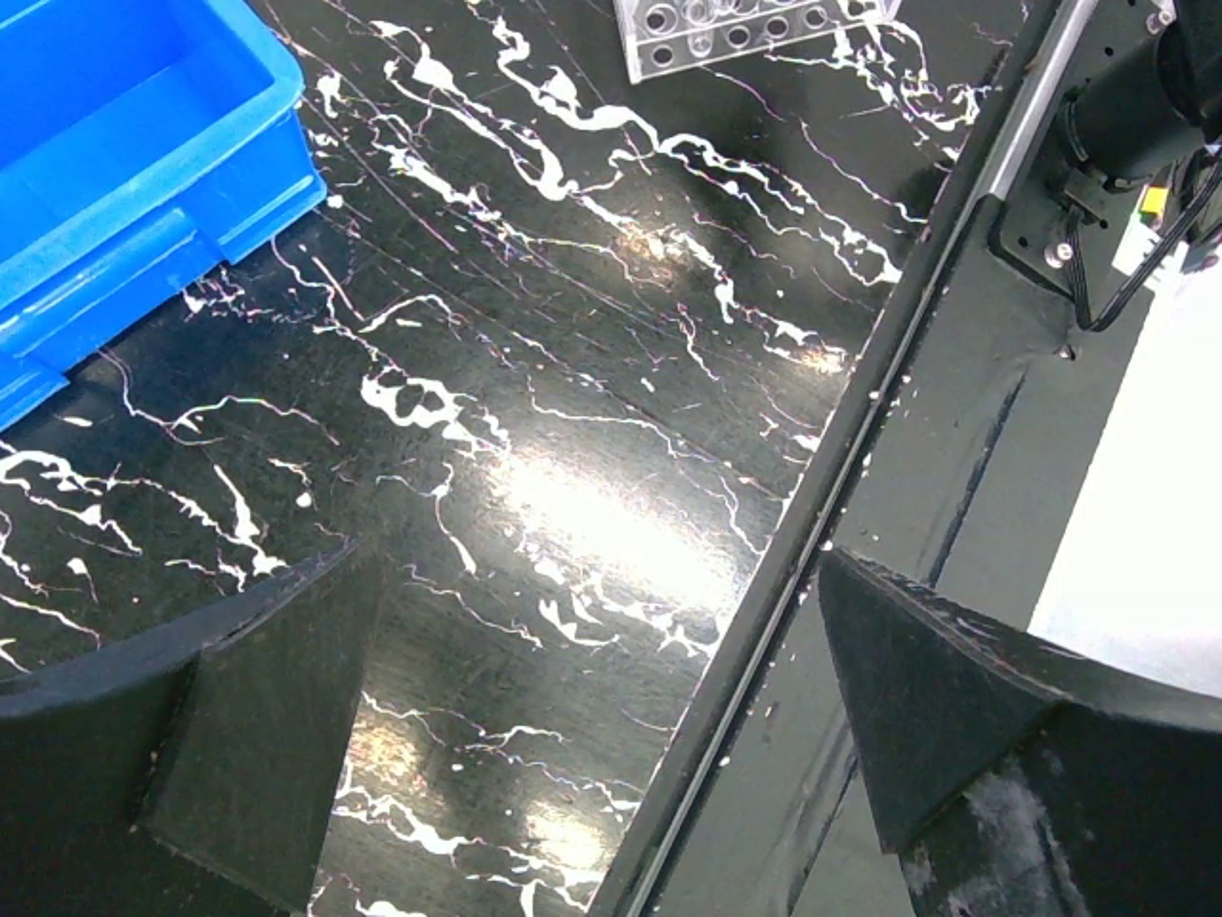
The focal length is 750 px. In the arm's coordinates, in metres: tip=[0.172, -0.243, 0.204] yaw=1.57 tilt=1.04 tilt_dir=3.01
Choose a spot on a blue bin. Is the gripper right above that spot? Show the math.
Blue bin: at (117, 71)
Where the gripper would land: (516, 573)
Offset right in the image ≈ -0.174 m
Offset up in the image ≈ 0.203 m
Image right, in the arm's axes = (cos(yaw), sin(yaw)) = (cos(1.57), sin(1.57)) = (0.001, 1.000)
Image up, in the arm's axes = (-sin(yaw), cos(yaw)) = (-1.000, 0.001)
Move = offset right × image right + offset up × image up = -0.174 × (0.001, 1.000) + 0.203 × (-1.000, 0.001) = (-0.203, -0.174) m
New position = tip + move = (0.172, -0.243) + (-0.203, -0.174) = (-0.031, -0.417) m
Distance to move = √((-0.203)² + (-0.174)²) = 0.267 m
Lined up (within 0.02 m)? 0.267 ≥ 0.02, so no
